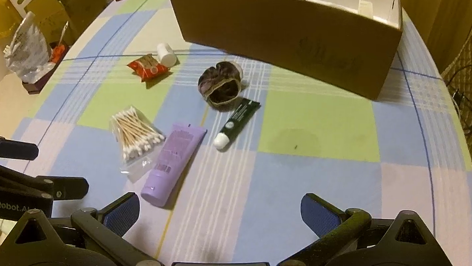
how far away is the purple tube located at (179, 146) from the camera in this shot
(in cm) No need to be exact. 28 cm
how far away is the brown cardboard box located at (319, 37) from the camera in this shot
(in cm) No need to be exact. 27 cm
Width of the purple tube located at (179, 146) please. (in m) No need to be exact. 0.03 m
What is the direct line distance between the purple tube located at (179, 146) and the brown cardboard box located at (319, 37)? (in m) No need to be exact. 0.21 m
